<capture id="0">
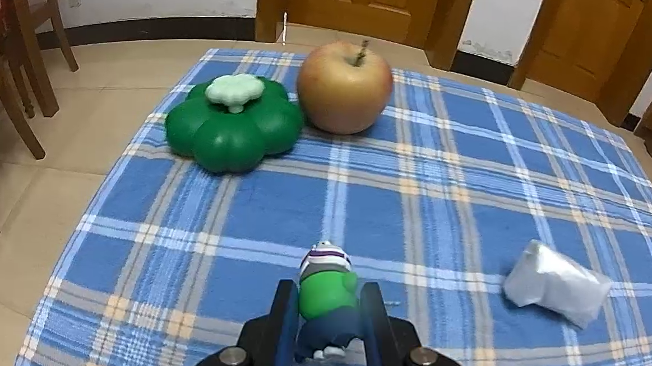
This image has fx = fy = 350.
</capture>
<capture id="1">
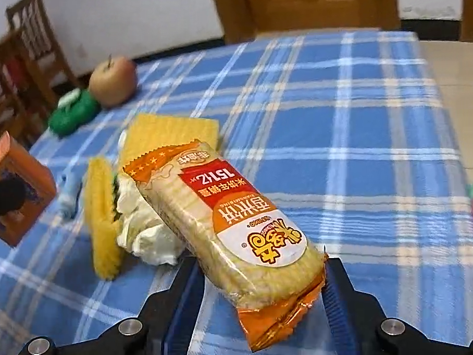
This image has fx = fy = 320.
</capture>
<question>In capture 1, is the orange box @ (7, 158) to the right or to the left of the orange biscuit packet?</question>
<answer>left</answer>
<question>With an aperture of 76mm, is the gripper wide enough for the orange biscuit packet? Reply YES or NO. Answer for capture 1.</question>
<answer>YES</answer>
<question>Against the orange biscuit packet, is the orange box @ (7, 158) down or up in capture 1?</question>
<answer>up</answer>
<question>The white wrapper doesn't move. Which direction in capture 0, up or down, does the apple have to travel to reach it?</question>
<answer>down</answer>
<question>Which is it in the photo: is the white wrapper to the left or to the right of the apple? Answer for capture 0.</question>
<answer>right</answer>
